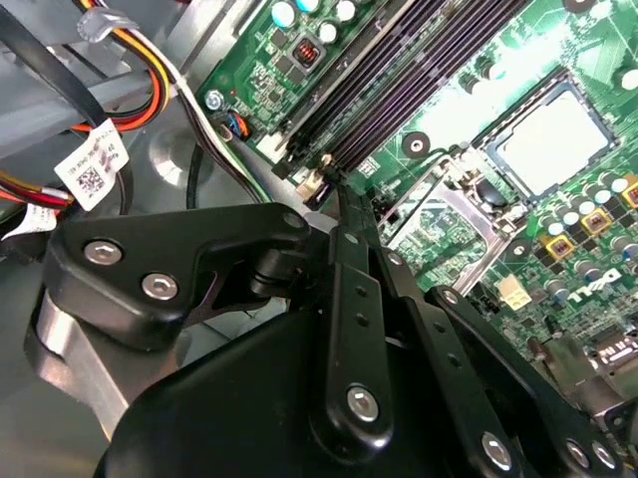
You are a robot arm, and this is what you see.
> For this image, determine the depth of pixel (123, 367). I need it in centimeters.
6.7
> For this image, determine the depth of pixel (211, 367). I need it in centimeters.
6.5
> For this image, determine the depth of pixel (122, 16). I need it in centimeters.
13.3
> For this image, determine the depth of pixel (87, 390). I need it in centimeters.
7.1
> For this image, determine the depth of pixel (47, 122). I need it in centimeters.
8.9
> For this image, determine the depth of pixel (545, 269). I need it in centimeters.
19.7
